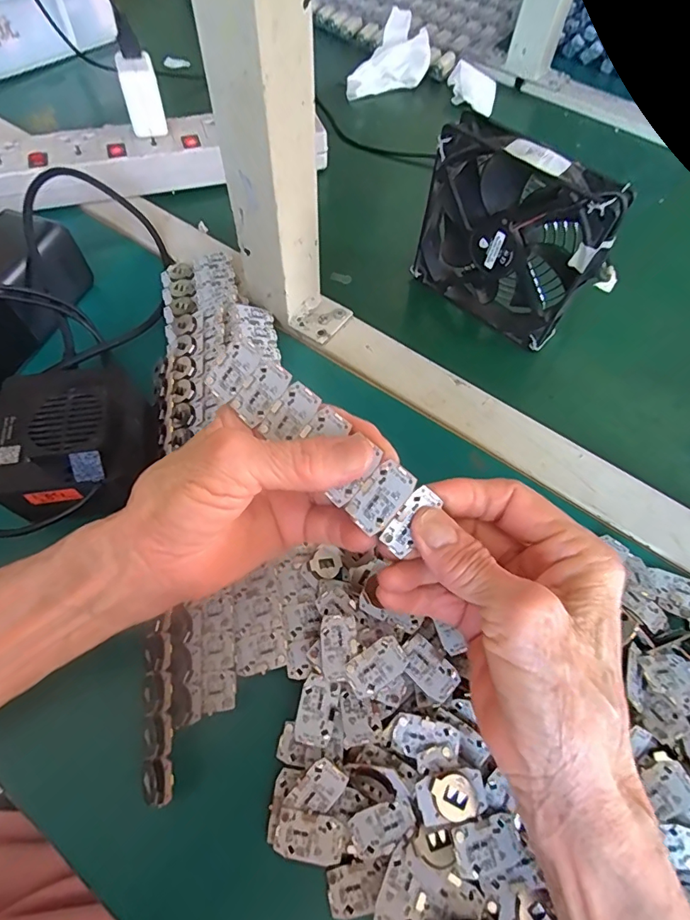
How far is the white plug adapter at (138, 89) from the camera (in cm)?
39.0
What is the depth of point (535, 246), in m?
0.304
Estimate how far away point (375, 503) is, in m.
0.188
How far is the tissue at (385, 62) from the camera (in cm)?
51.6
